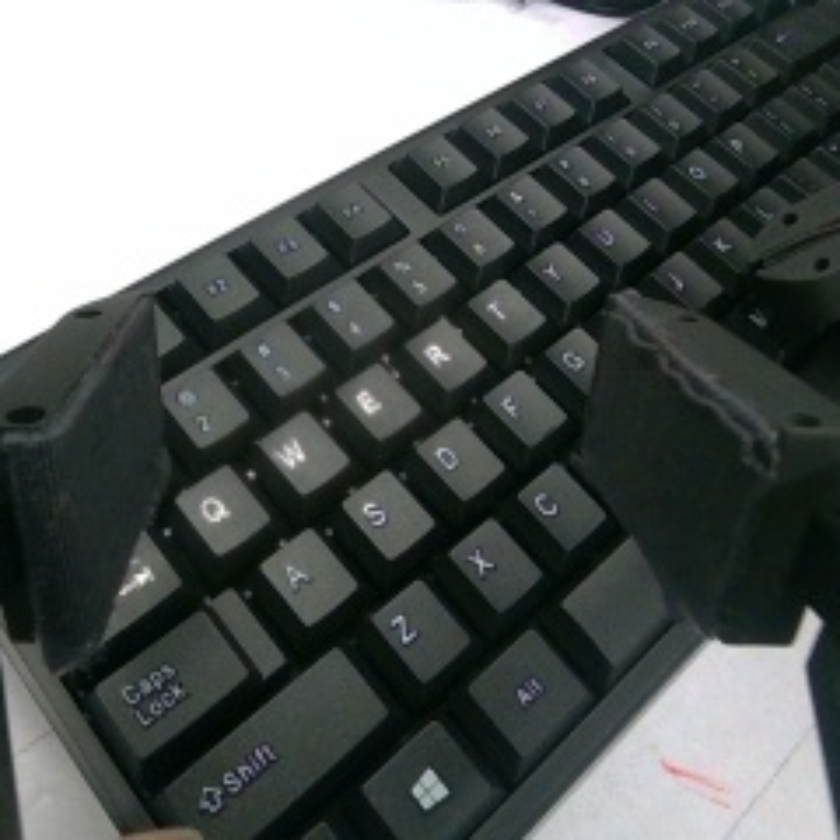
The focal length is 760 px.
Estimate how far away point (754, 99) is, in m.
0.212
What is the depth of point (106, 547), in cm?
9.0
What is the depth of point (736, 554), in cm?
7.8
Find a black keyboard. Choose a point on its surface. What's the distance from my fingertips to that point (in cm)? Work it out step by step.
Where the fingertips would meet: pixel (359, 386), depth ≈ 10.8 cm
Black keyboard: pixel (393, 638), depth ≈ 12.9 cm
Ahead = object depth - fingertip depth = 12.9 - 10.8 = 2.1 cm
Right of the fingertips ≈ 0.7 cm
Down from the fingertips ≈ 4.2 cm
Straight-line distance = √(ahead² + right² + down²) = √(2.1² + 0.7² + 4.2²) = 4.7 cm
